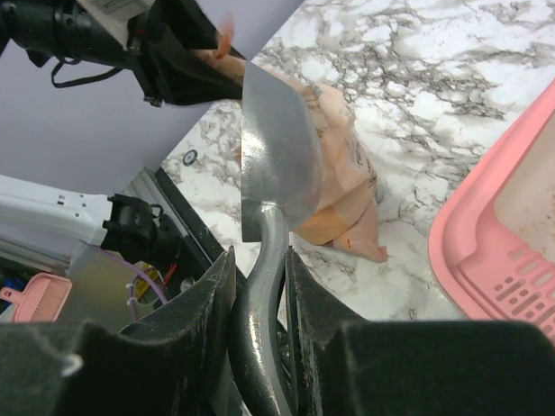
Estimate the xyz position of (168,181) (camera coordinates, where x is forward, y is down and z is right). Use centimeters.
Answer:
(76.3, -5.7, -23.6)

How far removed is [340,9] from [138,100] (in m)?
0.46

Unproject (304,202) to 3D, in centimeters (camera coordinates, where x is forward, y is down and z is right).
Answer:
(16.9, -0.3, 1.3)

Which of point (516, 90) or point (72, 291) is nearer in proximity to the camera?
point (516, 90)

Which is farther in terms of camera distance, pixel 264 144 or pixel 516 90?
pixel 516 90

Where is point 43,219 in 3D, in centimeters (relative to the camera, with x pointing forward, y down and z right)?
(47.3, 1.5, -31.7)

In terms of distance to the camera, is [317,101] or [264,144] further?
[317,101]

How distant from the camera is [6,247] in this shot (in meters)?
0.73

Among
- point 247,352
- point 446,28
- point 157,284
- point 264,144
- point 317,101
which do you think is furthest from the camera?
point 157,284

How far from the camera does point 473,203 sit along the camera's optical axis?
294 millimetres

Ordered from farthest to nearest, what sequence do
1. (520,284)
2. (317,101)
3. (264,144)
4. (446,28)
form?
(446,28)
(317,101)
(520,284)
(264,144)

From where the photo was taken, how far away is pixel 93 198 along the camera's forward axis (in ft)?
1.68

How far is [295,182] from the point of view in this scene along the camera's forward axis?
0.533ft

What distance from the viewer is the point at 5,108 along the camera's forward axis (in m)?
0.64

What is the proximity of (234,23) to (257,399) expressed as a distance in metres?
0.83

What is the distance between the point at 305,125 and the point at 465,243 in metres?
0.19

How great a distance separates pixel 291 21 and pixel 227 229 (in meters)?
0.51

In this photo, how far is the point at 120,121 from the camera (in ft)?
2.48

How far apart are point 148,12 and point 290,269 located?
0.23 m

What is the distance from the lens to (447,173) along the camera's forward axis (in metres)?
0.44

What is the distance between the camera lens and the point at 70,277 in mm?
789

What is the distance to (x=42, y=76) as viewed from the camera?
0.64 meters

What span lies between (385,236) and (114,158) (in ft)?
2.05
